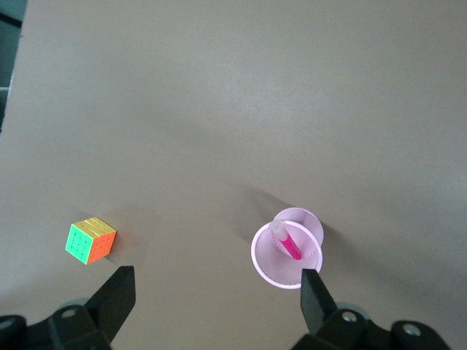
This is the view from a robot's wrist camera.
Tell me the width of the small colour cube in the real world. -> About 4 inches.
